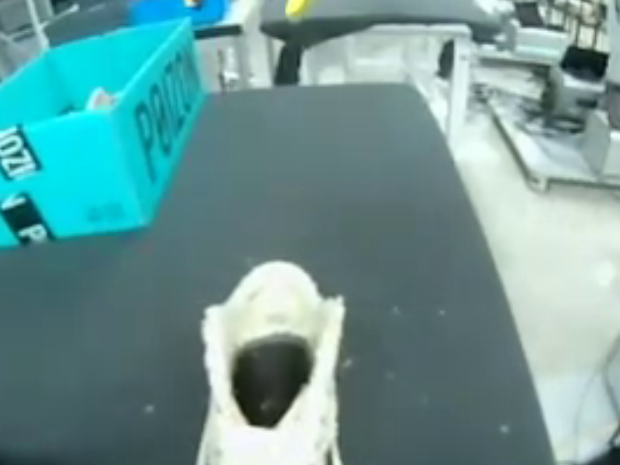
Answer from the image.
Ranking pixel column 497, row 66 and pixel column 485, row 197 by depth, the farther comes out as pixel column 497, row 66.
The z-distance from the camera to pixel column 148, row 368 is 391mm.
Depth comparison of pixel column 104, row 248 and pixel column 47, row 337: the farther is pixel column 104, row 248.
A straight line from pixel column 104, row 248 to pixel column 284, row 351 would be 277mm long.
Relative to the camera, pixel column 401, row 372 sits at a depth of 380mm.
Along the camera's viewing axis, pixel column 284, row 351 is 364mm out.
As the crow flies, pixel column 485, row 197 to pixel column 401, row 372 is 1598mm.
